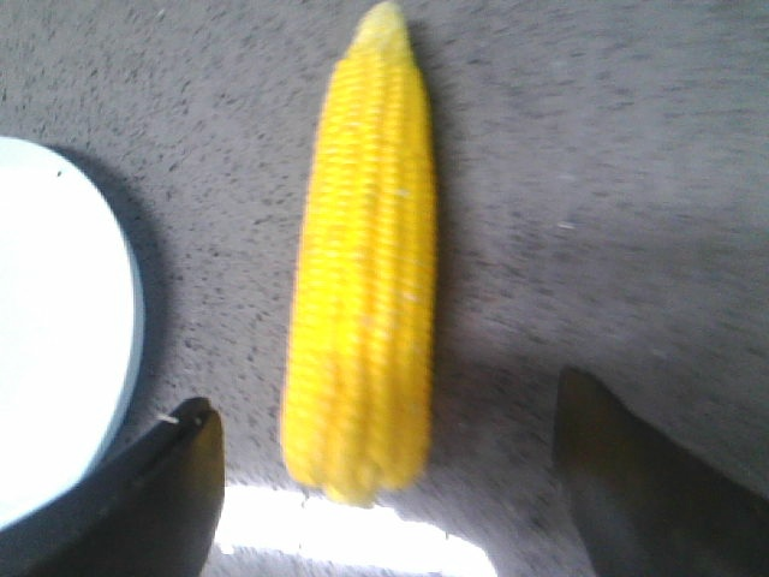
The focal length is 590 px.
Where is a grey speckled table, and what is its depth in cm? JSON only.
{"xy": [601, 180], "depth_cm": 22.7}
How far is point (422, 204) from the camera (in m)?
0.21
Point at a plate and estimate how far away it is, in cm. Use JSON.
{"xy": [54, 338], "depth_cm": 25.7}
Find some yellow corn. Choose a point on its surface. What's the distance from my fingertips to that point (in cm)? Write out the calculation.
Where the fingertips would meet: at (395, 437), depth ≈ 11.7 cm
Yellow corn: at (362, 257), depth ≈ 19.0 cm
Forward = object depth − fingertip depth = 19.0 − 11.7 = 7.3 cm
Right of the fingertips ≈ -0.9 cm
Down from the fingertips ≈ -3.7 cm
Straight-line distance = √(forward² + right² + down²) = √(7.3² + (-0.9)² + (-3.7)²) = 8.2 cm
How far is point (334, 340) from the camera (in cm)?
18.4
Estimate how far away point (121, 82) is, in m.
0.29
